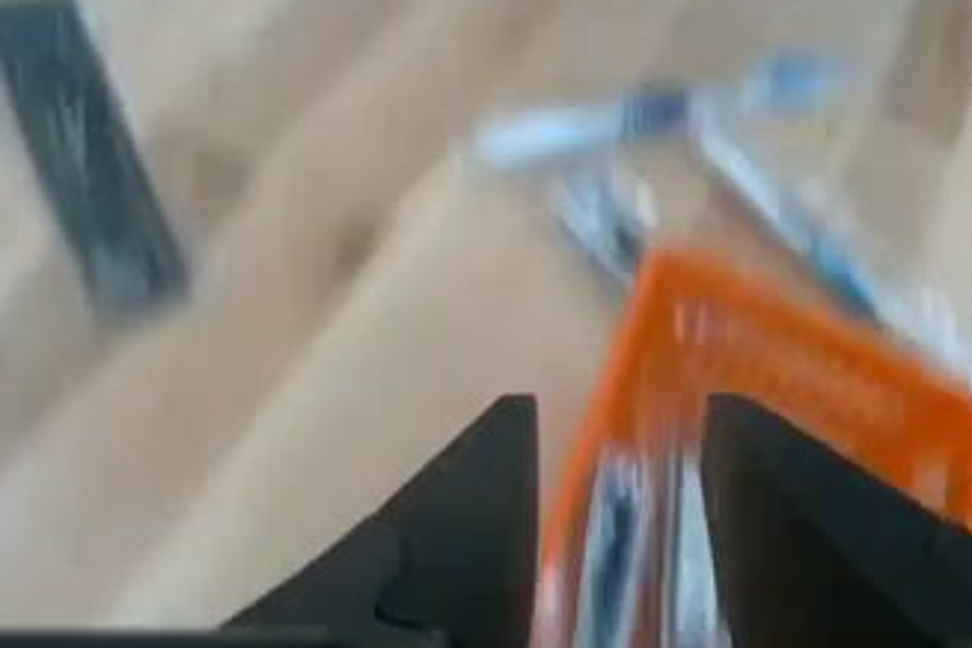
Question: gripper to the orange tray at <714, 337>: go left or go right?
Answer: Right.

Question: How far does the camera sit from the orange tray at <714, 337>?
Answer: 0.297 m.

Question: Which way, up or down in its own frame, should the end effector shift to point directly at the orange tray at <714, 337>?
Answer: Down.

